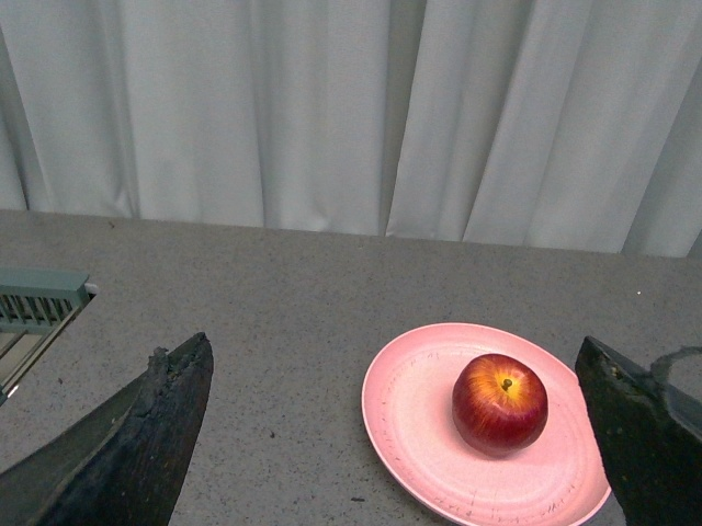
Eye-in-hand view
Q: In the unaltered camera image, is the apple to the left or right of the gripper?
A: right
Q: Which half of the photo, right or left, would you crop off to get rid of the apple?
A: right
